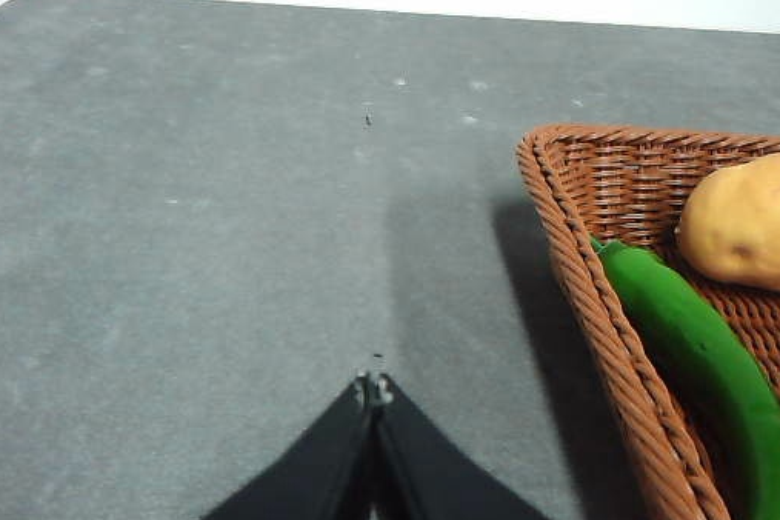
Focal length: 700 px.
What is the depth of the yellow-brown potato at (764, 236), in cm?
32.4
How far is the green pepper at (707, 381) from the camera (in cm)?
25.1
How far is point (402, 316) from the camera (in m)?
0.325
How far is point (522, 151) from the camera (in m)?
0.340
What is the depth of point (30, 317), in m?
0.304
